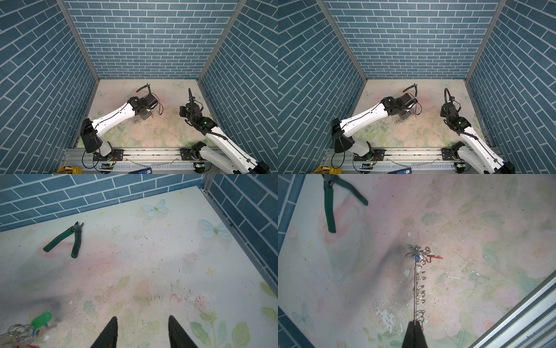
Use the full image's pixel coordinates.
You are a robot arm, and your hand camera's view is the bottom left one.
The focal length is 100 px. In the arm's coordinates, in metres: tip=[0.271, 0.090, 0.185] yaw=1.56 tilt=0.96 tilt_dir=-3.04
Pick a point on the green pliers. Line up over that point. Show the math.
Green pliers: at (77, 243)
Where the gripper would land: (151, 320)
Error right in the picture ≈ -0.268 m
Error up in the picture ≈ 0.247 m
Picture right, in the arm's axes = (cos(yaw), sin(yaw)) = (cos(1.56), sin(1.56)) = (0.011, 1.000)
Picture up, in the arm's axes = (-sin(yaw), cos(yaw)) = (-1.000, 0.011)
Move = error right × picture right + error up × picture up = -0.268 × (0.011, 1.000) + 0.247 × (-1.000, 0.011) = (-0.250, -0.265) m
New position = tip + move = (0.271, 0.090) + (-0.250, -0.265) = (0.021, -0.175) m
Distance to move = √((-0.250)² + (-0.265)²) = 0.364 m
Lined up before moving (within 0.02 m)? 0.364 ≥ 0.02, so no
